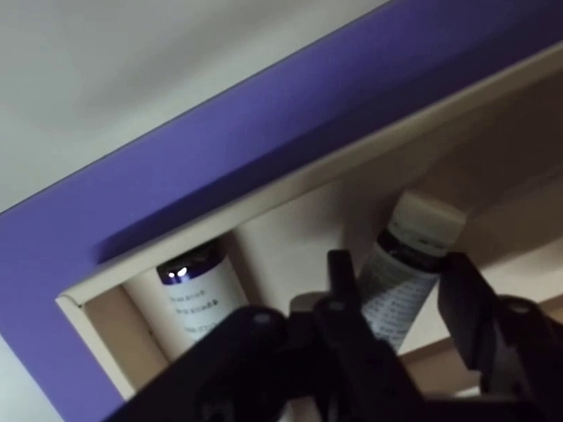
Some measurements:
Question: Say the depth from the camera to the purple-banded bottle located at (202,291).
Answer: I'd estimate 17.0 cm.

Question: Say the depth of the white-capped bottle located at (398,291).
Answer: I'd estimate 15.6 cm.

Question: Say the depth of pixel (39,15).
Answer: I'd estimate 17.3 cm.

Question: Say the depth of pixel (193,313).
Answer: I'd estimate 17.3 cm.

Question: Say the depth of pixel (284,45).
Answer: I'd estimate 16.4 cm.

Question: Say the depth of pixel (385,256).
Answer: I'd estimate 15.7 cm.

